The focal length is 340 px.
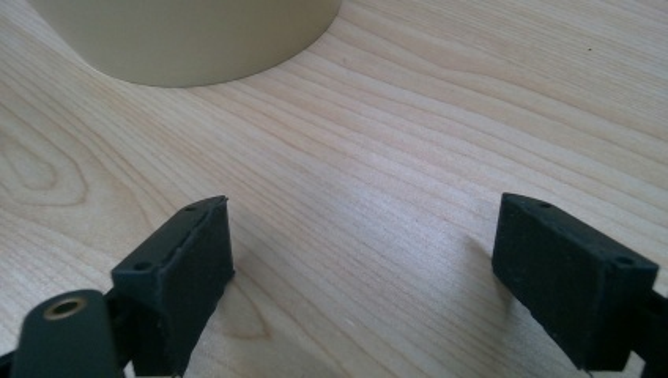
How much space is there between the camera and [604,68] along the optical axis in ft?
0.467

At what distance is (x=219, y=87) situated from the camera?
13.7 centimetres

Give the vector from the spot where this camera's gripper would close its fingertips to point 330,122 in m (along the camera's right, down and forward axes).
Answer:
(-0.010, -0.032, 0.016)

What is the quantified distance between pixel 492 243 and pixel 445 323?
30mm

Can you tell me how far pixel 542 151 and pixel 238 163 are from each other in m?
0.108

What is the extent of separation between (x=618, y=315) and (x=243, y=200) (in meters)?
0.097

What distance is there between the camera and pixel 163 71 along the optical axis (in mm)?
130

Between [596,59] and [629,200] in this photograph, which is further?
[596,59]

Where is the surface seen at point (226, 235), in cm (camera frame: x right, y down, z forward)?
(-2.7, 1.2, 8.5)

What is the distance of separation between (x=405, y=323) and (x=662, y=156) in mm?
111

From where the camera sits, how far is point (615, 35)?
0.152 metres

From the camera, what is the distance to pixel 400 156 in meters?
0.121

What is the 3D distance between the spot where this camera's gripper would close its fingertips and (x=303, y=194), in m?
0.019

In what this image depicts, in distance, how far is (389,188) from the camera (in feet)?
0.376

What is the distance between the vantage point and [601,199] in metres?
0.113

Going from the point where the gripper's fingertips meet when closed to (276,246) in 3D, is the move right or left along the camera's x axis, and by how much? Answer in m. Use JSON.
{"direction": "left", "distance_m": 0.026}

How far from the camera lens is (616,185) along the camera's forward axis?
0.115 m

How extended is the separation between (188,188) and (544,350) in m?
0.116

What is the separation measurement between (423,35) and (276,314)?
13.1 centimetres

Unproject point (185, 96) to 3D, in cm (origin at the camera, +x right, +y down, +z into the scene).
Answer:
(-5.9, -3.6, 13.5)

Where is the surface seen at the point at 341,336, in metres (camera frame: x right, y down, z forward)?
(0.002, 0.040, 0.092)

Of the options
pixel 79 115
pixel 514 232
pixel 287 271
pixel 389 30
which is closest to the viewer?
pixel 514 232

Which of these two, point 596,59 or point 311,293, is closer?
point 311,293

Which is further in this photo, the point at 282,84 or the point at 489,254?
the point at 282,84

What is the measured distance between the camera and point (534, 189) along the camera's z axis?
0.114m

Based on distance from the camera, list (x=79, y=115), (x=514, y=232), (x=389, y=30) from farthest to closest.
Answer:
(x=389, y=30) → (x=79, y=115) → (x=514, y=232)

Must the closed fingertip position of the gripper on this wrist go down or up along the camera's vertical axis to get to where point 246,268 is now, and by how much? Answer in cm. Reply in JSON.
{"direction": "down", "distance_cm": 1.7}
